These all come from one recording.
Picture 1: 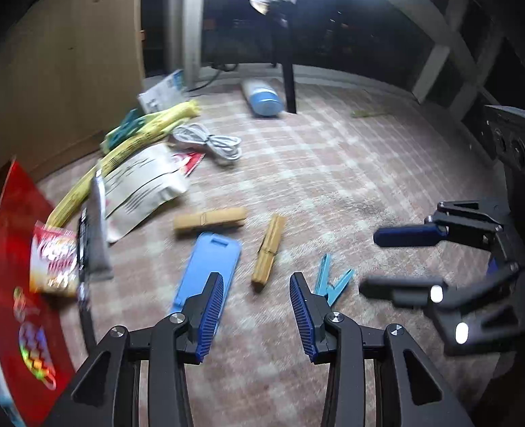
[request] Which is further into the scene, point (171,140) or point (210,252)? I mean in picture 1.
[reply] point (171,140)
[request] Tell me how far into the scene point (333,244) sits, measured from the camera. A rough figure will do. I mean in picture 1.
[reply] roughly 18 centimetres
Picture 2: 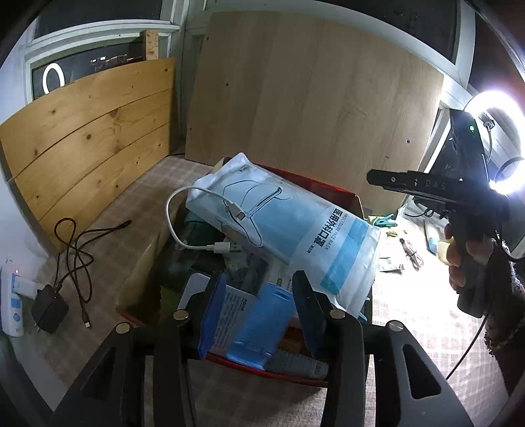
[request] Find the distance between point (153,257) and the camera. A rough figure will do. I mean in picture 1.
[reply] roughly 15 centimetres
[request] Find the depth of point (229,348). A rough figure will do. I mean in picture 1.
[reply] roughly 12 centimetres
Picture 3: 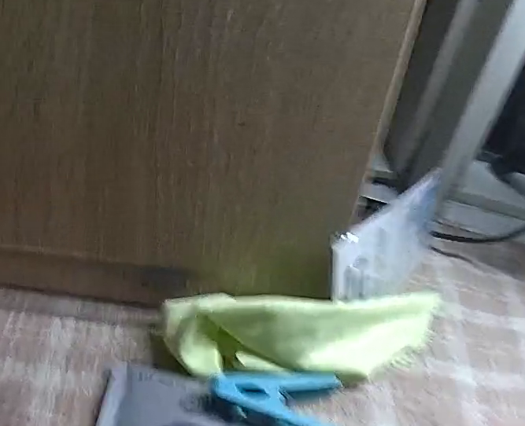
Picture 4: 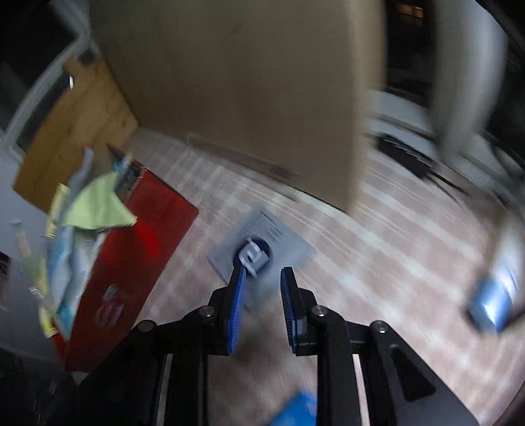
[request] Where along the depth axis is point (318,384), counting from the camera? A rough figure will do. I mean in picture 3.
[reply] roughly 20 centimetres
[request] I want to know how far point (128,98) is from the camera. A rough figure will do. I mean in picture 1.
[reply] roughly 18 centimetres
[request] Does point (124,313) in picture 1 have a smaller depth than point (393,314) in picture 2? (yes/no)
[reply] yes
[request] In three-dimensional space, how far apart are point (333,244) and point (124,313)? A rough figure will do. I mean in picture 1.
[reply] roughly 19 centimetres
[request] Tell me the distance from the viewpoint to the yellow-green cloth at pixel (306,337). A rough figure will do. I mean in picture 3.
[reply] roughly 21 centimetres
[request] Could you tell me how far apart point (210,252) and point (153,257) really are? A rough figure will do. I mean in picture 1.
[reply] roughly 5 centimetres
